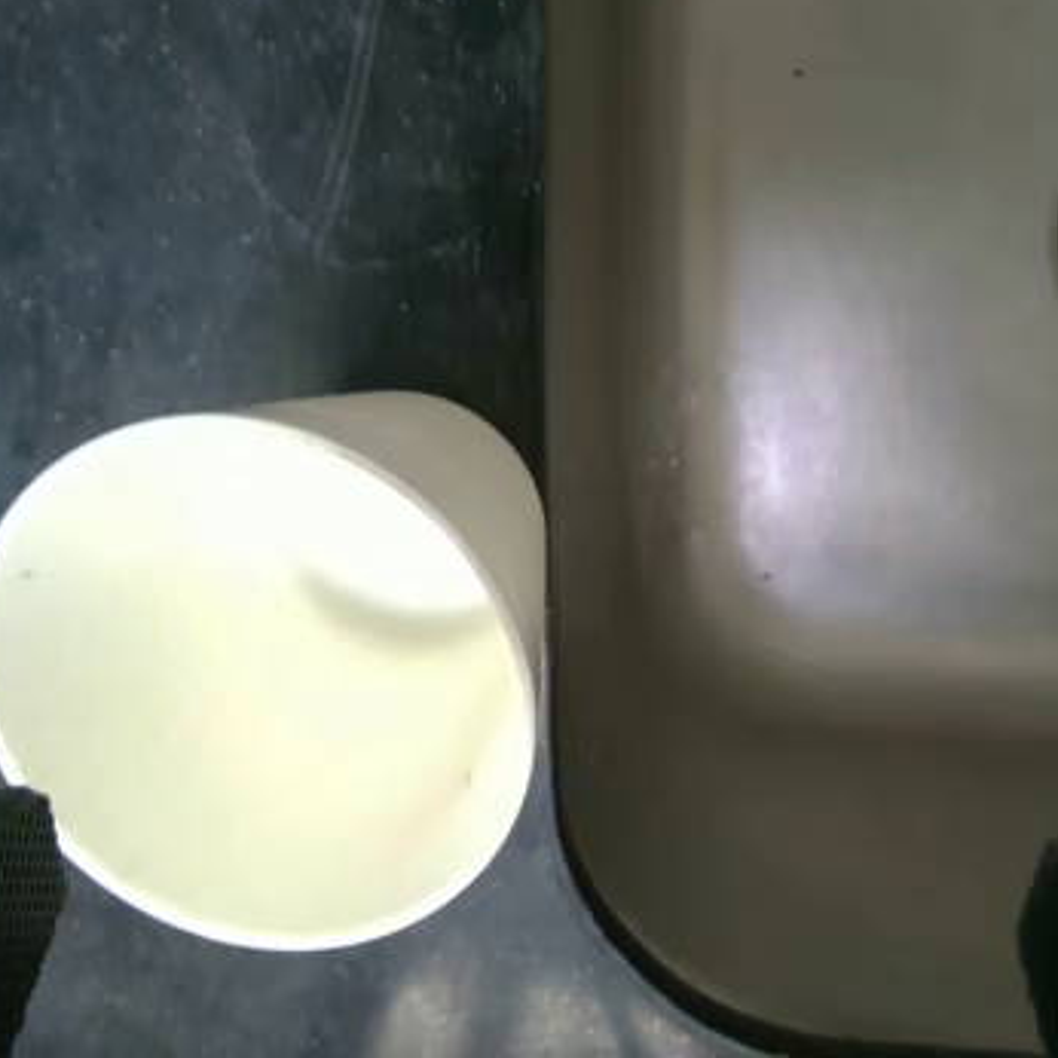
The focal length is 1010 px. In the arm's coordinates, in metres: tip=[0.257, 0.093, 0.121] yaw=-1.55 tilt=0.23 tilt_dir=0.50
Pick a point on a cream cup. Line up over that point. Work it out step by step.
Cream cup: pixel (270, 683)
Spot straight below the gripper: (636, 403)
Offset right in the picture ≈ -0.057 m
Offset up in the picture ≈ -0.018 m
Picture right, in the arm's axes = (cos(yaw), sin(yaw)) = (cos(-1.55), sin(-1.55)) = (0.021, -1.000)
Picture up, in the arm's axes = (-sin(yaw), cos(yaw)) = (1.000, 0.021)
Move = offset right * picture right + offset up * picture up = -0.057 * (0.021, -1.000) + (-0.018) * (1.000, 0.021) = (-0.019, 0.057) m
Goal = tip + move = (0.257, 0.093) + (-0.019, 0.057) = (0.238, 0.150) m
Distance to move = sqrt((-0.019)^2 + 0.057^2) = 0.060 m
Lined up to begin with (within 0.02 m)? 0.060 >= 0.02, so no
